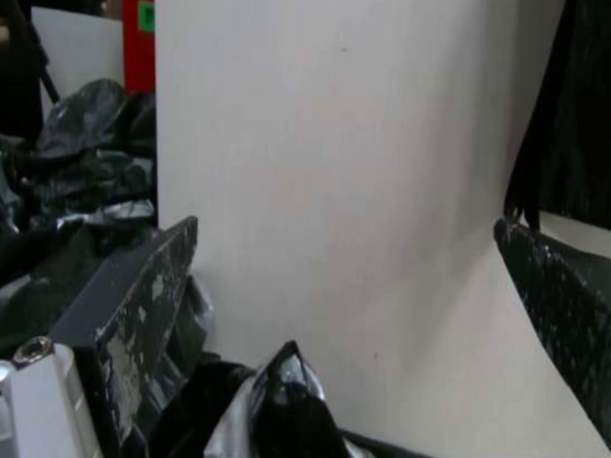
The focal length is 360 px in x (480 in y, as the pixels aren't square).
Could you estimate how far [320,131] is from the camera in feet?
1.595

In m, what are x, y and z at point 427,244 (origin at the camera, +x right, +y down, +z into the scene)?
(0.166, 0.016, 0.488)

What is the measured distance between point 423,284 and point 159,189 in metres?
0.412

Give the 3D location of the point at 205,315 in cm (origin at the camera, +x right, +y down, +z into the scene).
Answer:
(-13.9, 9.0, 50.6)

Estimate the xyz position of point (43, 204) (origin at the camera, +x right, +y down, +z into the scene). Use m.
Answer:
(-0.392, -0.027, 0.543)

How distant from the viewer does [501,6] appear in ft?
1.318

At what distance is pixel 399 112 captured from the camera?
17.96 inches

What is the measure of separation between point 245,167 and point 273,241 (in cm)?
9.1

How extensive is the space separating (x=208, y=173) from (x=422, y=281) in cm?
33.2

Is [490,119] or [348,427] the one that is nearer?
[490,119]

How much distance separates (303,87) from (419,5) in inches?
6.32

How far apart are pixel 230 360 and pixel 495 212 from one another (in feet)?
1.455

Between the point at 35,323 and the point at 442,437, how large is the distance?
0.547m

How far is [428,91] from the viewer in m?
0.442

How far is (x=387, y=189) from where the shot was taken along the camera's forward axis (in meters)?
0.483

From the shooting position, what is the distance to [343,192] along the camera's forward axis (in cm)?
50.0

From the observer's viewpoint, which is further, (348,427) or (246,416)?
(348,427)

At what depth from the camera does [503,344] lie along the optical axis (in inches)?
19.46

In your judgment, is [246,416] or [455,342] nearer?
[246,416]

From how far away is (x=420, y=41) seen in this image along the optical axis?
43.0 cm

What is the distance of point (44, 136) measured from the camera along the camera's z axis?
60.7 cm
